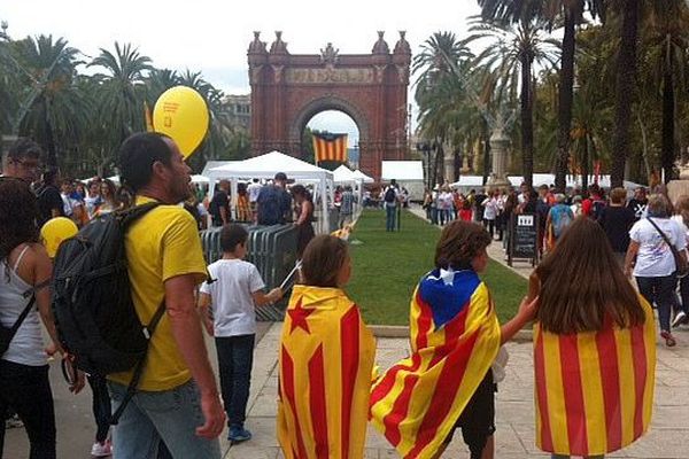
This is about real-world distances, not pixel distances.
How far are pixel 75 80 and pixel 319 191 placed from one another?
93.8 feet

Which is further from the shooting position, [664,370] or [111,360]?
[664,370]

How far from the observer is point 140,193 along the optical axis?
3229 millimetres

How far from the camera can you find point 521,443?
19.1 feet

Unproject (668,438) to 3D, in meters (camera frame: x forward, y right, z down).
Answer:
(5.93, 2.36, 1.53)

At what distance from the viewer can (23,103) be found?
42.3 m

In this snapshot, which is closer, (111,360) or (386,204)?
(111,360)

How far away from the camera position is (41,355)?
4.15 m

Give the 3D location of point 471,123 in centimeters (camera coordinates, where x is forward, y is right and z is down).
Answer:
(5016, 782, -654)

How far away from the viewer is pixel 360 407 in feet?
13.5

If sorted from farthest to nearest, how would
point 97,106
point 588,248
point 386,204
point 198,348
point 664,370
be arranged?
point 97,106
point 386,204
point 664,370
point 588,248
point 198,348

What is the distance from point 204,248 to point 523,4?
1684 cm

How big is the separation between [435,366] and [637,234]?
5.37 m

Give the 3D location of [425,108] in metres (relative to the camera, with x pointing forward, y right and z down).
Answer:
(61.25, 6.09, -9.12)

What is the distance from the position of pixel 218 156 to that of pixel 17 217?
72.1 metres

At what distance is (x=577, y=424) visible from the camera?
13.5ft

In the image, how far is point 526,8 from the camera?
25.1 m

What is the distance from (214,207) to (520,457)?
15829 mm

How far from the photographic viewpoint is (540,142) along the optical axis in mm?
61406

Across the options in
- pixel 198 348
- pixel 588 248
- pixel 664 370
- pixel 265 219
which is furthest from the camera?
pixel 265 219

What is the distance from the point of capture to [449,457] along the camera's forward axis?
5.55 meters

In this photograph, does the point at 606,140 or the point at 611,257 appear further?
the point at 606,140

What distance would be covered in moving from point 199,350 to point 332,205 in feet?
92.9
